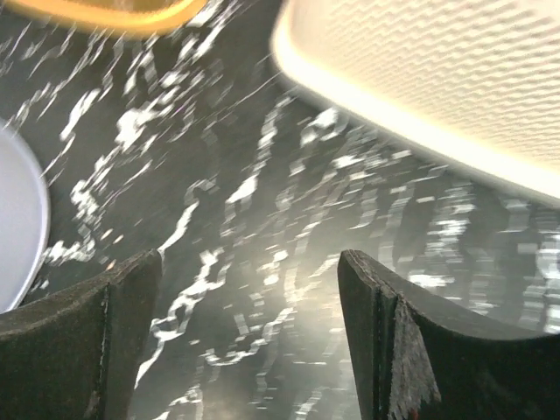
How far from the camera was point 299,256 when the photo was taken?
13.28 inches

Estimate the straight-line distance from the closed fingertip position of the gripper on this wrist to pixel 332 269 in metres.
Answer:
0.199

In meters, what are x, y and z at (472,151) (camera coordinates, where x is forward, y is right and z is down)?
(0.343, 0.172, -0.052)

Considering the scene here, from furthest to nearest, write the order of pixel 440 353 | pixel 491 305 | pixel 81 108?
1. pixel 81 108
2. pixel 491 305
3. pixel 440 353

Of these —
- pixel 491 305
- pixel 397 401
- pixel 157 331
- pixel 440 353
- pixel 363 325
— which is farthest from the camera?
pixel 491 305

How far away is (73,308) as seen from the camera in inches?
3.26

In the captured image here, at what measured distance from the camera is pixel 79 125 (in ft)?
1.168

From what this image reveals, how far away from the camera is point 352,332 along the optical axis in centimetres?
12.9

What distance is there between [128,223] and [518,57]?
31.9 cm

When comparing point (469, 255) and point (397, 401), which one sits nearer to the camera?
point (397, 401)

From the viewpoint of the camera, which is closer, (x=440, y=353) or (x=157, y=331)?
(x=440, y=353)

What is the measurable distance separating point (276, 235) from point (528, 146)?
0.724 feet

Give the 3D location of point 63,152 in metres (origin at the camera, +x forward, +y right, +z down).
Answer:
(0.348, -0.203, -0.054)

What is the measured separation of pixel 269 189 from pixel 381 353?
26.2cm

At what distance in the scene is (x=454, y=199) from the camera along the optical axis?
0.360m

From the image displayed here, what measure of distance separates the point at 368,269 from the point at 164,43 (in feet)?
1.176

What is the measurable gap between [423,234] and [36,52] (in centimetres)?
41.8

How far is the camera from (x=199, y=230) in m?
0.338

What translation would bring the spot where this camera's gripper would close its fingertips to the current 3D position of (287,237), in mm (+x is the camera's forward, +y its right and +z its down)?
(192, 19, 6)

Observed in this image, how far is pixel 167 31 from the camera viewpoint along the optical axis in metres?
0.388

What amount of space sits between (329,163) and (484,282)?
0.176 meters

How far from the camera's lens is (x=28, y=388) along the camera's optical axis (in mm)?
63

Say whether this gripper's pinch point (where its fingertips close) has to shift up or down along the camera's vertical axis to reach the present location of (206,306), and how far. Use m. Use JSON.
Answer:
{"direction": "down", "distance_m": 0.064}

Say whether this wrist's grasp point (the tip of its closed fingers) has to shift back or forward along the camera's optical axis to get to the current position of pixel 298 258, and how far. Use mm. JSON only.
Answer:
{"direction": "forward", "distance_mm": 188}

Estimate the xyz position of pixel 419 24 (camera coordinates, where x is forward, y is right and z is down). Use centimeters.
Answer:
(25.4, 9.2, -12.3)

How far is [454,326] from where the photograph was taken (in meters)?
0.072

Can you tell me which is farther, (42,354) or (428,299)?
(428,299)
